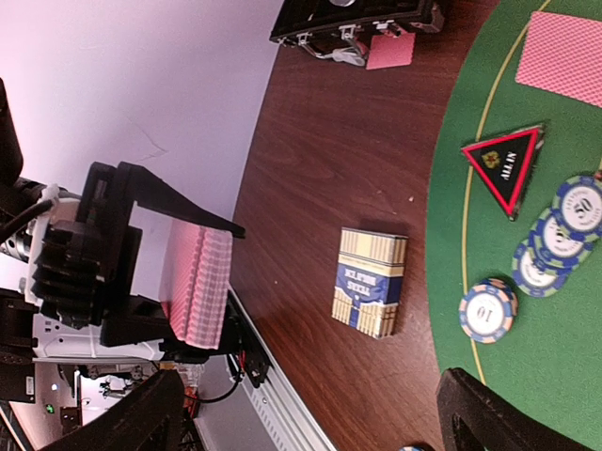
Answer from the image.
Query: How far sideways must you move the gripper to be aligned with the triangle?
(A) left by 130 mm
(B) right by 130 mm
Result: B
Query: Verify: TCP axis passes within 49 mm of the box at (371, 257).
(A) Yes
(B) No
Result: B
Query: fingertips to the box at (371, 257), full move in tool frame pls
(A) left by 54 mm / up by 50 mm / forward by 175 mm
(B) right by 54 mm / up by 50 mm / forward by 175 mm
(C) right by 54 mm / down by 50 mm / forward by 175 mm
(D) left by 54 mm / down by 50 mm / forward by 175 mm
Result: C
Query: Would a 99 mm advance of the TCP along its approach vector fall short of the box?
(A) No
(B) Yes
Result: B
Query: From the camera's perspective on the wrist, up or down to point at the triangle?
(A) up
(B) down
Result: A
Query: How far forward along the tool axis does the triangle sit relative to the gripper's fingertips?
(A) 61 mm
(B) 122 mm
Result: B
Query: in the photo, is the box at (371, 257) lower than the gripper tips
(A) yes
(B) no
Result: B
